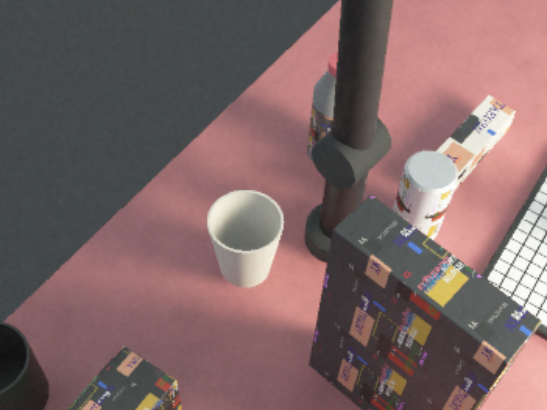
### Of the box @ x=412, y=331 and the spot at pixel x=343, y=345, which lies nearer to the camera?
the box @ x=412, y=331

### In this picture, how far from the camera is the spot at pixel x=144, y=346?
0.934 metres

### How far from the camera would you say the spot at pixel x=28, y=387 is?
0.830 metres

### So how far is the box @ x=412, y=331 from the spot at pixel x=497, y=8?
0.785 metres

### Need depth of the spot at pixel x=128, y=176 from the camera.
2.177 metres

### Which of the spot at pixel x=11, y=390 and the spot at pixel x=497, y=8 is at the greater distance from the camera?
the spot at pixel x=497, y=8

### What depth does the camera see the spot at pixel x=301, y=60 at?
1.216 metres

